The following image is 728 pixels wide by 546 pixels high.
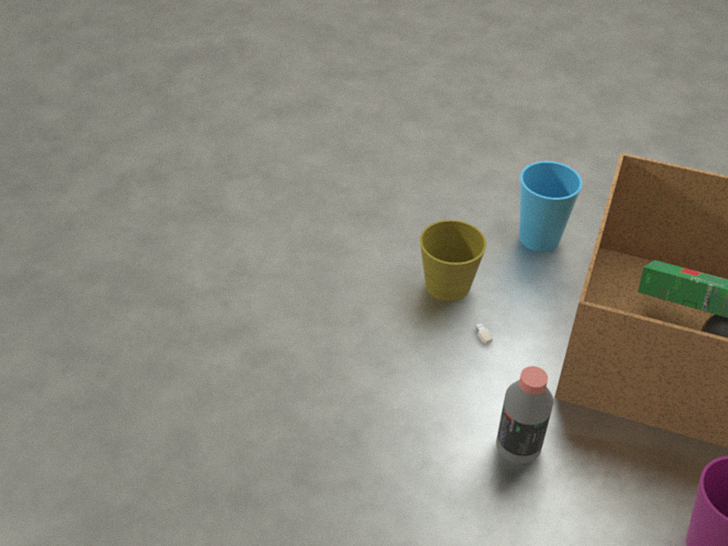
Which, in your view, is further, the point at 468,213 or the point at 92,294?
the point at 468,213

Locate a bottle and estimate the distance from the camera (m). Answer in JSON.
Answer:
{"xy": [525, 416], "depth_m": 1.029}

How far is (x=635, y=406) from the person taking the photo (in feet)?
3.673

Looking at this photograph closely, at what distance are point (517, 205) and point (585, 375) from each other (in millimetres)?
386

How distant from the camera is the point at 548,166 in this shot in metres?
1.331

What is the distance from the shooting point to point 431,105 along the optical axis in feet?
5.307

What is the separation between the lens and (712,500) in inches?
39.75

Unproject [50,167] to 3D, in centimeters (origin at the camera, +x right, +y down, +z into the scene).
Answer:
(-49.5, -16.7, 147.3)

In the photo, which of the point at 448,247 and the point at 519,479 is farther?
the point at 448,247

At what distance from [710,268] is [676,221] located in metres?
0.094

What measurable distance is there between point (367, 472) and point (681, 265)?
567 mm

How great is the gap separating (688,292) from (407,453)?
41.6cm

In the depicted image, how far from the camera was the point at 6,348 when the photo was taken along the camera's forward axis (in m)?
1.200

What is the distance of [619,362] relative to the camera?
108.0 centimetres

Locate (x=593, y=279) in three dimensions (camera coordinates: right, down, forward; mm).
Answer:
(322, 9, 1309)

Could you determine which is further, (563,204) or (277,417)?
(563,204)

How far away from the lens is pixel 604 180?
1477 millimetres

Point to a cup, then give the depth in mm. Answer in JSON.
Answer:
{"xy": [543, 211], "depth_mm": 1289}

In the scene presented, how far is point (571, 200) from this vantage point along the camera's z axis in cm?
128.1
